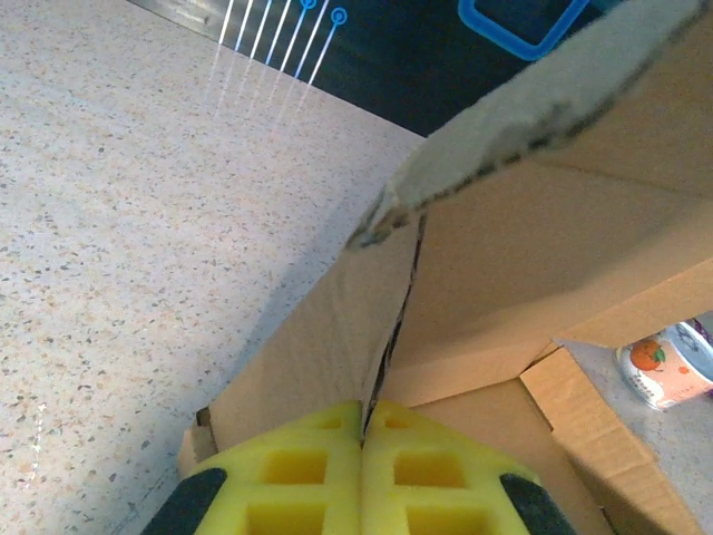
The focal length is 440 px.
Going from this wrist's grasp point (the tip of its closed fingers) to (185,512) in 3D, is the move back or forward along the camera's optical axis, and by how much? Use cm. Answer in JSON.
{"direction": "back", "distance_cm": 3.9}

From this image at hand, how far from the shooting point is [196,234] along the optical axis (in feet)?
1.00

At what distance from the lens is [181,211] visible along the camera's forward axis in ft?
1.02

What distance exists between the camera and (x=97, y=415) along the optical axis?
20.8 cm

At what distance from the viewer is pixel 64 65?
0.35 metres

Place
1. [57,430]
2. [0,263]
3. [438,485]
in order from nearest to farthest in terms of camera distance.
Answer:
[438,485] < [57,430] < [0,263]

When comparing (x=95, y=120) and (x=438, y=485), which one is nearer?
(x=438, y=485)

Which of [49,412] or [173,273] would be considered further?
[173,273]

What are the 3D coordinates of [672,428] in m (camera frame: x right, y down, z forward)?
(0.318, 0.163, 0.432)

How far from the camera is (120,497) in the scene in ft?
0.63

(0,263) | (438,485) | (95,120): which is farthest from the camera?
(95,120)

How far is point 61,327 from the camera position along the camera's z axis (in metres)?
0.23

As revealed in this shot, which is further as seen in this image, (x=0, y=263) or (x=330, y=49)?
(x=330, y=49)

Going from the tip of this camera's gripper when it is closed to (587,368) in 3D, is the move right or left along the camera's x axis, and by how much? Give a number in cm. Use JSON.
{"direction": "right", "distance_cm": 22.9}

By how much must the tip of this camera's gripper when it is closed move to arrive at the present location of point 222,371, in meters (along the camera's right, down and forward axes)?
(-0.079, 0.027, 0.159)

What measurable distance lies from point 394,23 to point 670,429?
517 millimetres

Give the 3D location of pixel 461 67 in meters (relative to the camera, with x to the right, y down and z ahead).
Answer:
(0.128, -0.243, 0.525)

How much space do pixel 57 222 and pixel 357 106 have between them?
0.39 meters

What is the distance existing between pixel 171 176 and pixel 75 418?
18.9cm

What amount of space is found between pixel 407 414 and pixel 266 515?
33mm

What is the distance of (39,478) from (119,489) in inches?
1.26

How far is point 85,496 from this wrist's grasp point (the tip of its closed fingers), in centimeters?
16.6

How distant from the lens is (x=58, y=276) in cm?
24.1

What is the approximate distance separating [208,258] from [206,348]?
0.07m

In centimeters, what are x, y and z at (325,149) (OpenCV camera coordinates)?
(-3.2, -12.2, 45.4)

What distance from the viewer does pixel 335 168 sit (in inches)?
17.39

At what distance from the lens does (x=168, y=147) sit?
0.35 m
